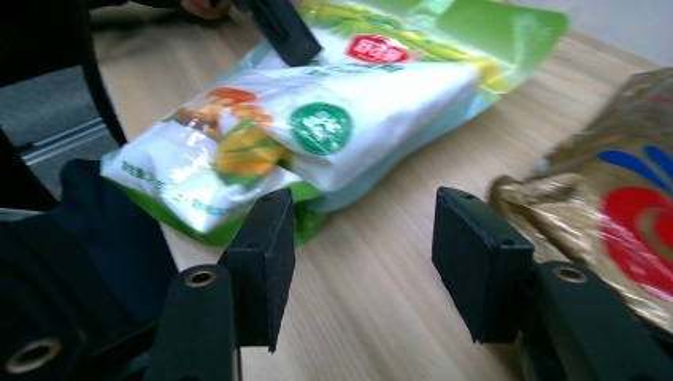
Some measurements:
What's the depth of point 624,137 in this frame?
I'd estimate 13.5 centimetres.

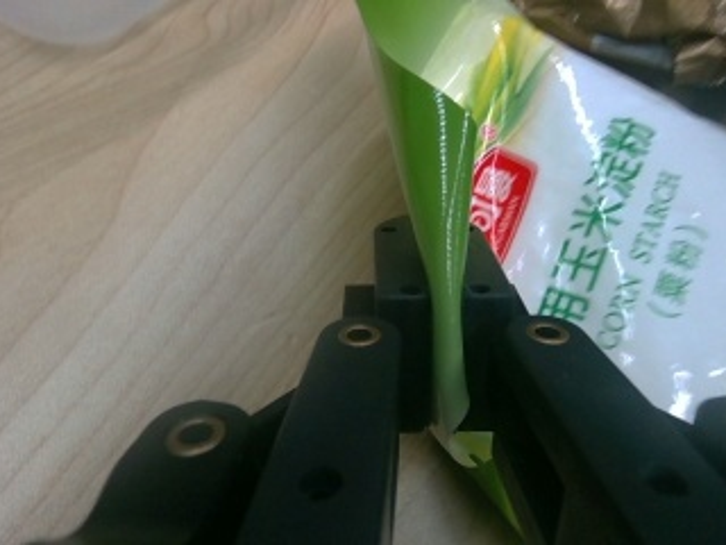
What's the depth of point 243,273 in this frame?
I'd estimate 13.7 centimetres.

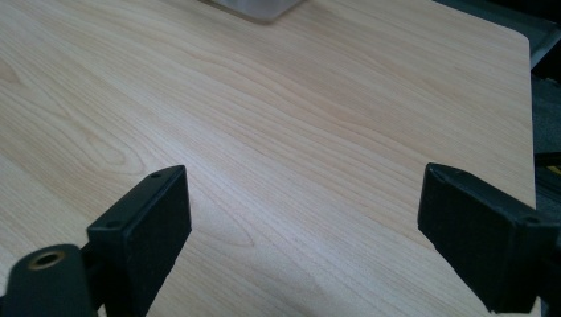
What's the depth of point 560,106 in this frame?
I'd estimate 158.9 centimetres.

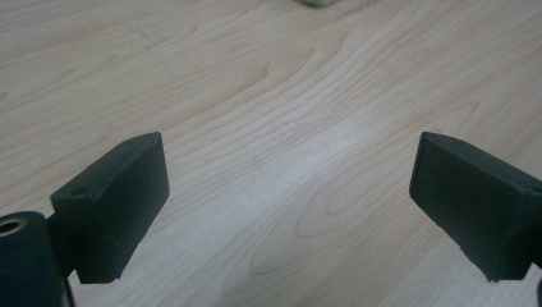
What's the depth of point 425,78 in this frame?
I'd estimate 22.5 centimetres.

